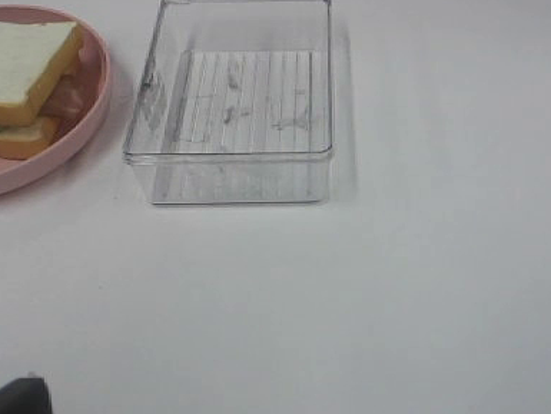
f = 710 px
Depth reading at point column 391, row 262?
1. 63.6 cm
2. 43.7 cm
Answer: 2
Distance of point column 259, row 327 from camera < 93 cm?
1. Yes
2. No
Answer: 1
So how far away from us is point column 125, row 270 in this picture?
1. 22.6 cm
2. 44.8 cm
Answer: 2
